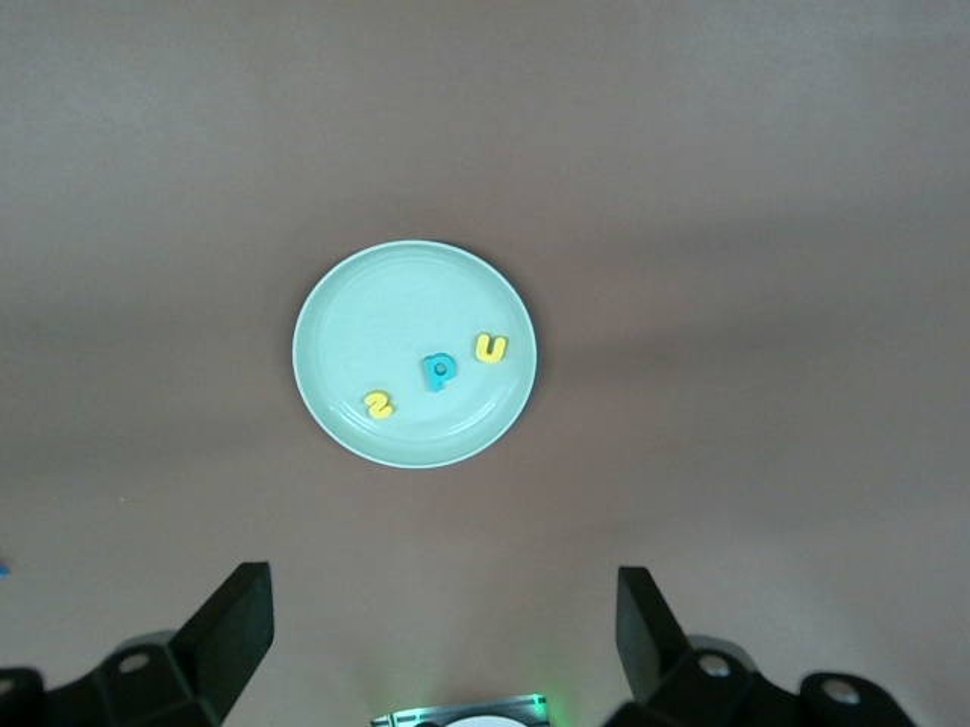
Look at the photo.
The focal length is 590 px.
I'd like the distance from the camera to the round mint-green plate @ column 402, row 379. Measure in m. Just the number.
0.507

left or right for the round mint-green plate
left

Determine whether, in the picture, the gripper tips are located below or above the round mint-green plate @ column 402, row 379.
below

